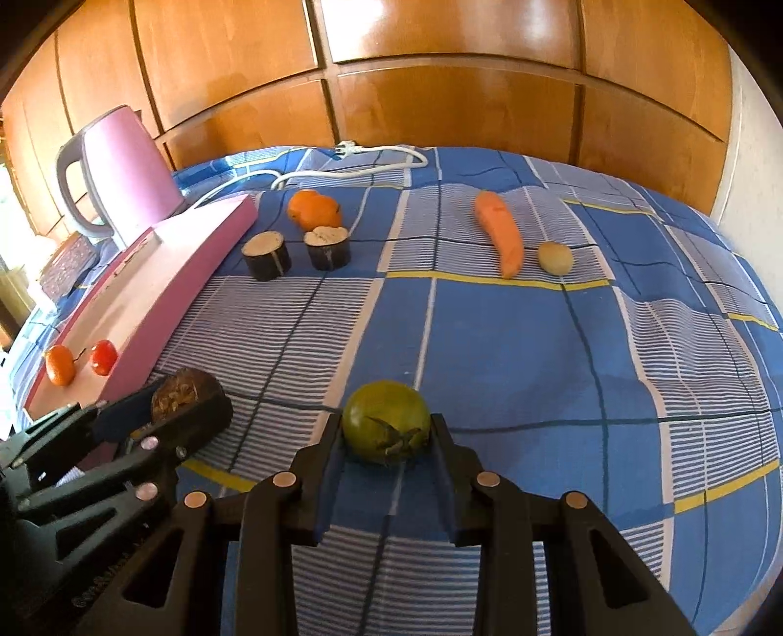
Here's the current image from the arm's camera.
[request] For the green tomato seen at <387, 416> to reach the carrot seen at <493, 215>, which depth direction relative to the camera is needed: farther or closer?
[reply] farther
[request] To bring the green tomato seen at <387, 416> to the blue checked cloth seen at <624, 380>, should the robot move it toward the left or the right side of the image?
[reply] right
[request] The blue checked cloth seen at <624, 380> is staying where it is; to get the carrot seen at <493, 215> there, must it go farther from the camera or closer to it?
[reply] closer
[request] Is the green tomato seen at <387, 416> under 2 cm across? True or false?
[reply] False.
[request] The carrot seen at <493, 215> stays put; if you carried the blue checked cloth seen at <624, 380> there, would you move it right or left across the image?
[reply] left
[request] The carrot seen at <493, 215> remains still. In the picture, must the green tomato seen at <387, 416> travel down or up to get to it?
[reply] up
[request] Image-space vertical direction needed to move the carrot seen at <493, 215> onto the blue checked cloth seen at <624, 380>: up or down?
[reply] down
